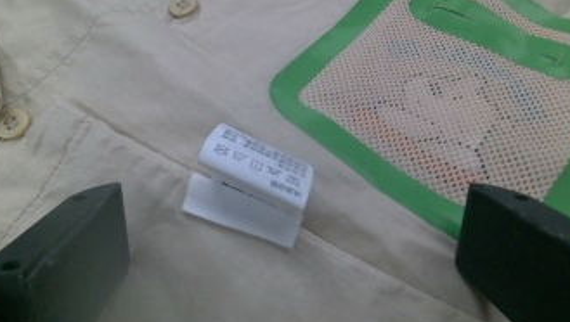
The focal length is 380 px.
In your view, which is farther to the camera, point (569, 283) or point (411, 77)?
point (411, 77)

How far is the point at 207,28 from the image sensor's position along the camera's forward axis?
13.3 centimetres

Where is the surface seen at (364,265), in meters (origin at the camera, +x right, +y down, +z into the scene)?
(0.019, 0.026, 0.092)

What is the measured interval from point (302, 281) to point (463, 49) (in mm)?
96

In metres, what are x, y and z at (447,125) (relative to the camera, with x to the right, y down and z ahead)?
(0.048, -0.011, 0.116)

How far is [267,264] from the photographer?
0.09 m

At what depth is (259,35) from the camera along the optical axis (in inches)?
5.23

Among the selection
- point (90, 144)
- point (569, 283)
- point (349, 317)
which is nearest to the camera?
point (569, 283)

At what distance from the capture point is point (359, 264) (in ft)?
0.30

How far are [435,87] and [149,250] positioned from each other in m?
0.10

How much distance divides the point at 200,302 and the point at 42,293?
1.57 inches

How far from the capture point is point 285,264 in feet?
0.30

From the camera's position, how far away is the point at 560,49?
132 mm

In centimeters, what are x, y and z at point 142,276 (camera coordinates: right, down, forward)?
(-3.5, 2.8, 8.9)

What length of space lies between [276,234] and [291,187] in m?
0.02

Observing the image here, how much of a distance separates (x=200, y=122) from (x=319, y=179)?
0.04 meters

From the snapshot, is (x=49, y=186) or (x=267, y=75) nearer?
(x=49, y=186)

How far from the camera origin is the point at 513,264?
7.1 centimetres

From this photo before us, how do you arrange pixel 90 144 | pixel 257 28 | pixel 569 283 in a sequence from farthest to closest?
pixel 257 28 → pixel 90 144 → pixel 569 283

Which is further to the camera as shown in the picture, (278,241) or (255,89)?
(255,89)

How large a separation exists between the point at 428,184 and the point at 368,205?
0.02m

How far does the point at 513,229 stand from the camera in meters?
0.07

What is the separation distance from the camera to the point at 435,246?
9.6cm
